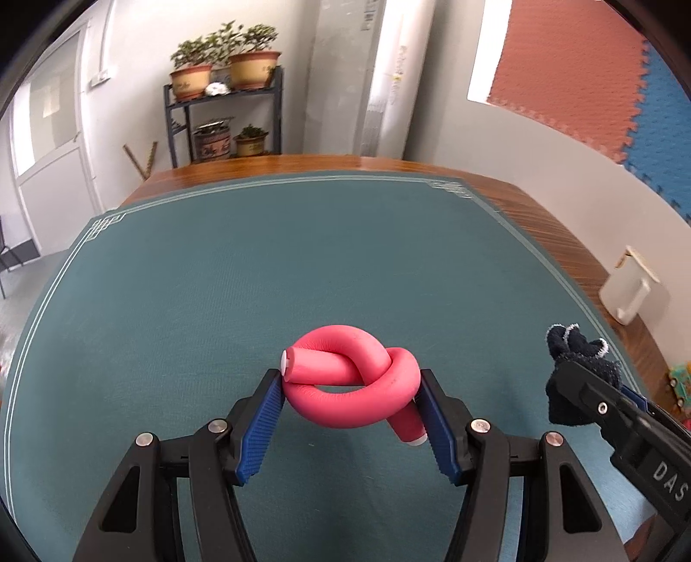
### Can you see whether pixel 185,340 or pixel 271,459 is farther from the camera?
pixel 185,340

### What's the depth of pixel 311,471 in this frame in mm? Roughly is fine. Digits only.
125

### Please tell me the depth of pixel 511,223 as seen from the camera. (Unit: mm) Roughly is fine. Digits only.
385

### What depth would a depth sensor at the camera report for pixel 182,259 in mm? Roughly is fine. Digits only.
235

